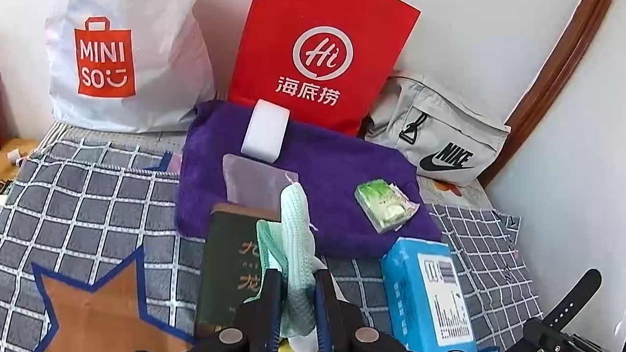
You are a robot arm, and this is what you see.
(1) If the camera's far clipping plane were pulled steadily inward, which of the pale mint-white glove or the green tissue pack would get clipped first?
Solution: the green tissue pack
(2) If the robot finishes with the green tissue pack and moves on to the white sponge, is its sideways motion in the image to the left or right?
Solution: left
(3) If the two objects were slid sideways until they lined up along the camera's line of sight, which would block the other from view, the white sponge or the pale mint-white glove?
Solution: the pale mint-white glove
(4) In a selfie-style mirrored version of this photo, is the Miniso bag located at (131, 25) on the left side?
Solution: no
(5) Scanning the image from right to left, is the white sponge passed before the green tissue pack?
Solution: no
